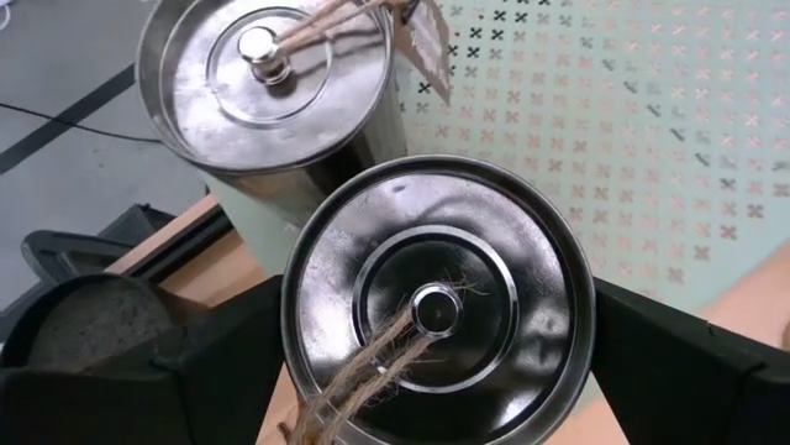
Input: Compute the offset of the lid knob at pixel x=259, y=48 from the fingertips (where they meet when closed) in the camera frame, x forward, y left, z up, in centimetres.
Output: (0.2, 4.9, 6.9)
